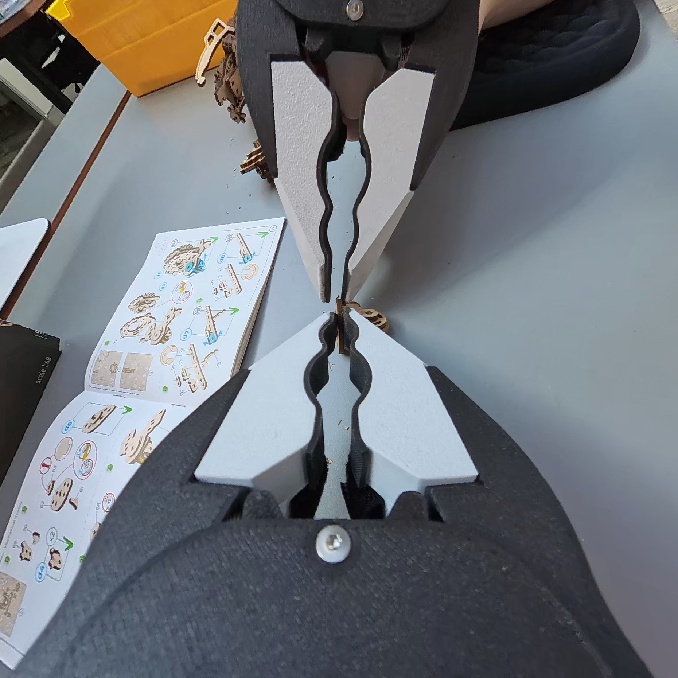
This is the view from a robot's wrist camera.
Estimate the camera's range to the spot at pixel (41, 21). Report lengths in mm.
1503
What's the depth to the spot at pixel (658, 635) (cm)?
9.5
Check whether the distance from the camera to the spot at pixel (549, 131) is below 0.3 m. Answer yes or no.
Yes
